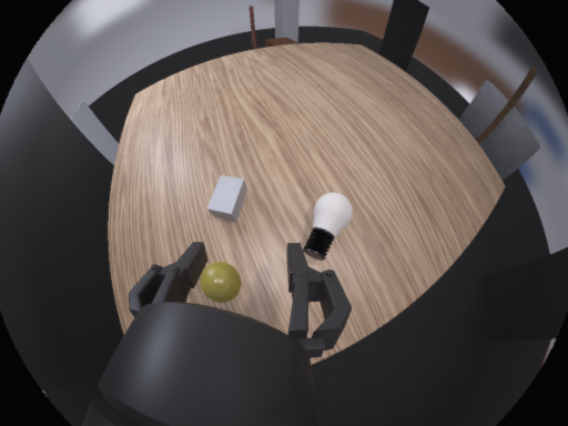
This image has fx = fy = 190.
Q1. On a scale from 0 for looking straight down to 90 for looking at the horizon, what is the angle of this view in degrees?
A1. 22

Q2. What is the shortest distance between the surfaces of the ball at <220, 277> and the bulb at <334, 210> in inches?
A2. 3

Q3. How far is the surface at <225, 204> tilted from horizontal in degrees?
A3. 0

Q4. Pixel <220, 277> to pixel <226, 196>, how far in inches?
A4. 4

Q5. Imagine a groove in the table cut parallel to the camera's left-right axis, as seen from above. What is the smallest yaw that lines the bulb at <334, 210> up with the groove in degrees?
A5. 62

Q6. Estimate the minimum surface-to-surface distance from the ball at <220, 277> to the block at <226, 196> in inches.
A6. 2

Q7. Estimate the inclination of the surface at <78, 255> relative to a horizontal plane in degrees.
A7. 90

